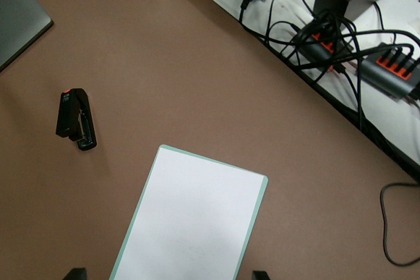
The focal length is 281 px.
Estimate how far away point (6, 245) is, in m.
0.599
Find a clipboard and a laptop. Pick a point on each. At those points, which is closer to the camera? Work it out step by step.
Clipboard: pixel (188, 243), depth ≈ 51.4 cm
Laptop: pixel (0, 29), depth ≈ 71.6 cm
Compare the depths: 51.4 < 71.6
Answer: clipboard
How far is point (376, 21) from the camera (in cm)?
53.0
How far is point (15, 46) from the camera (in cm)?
69.4
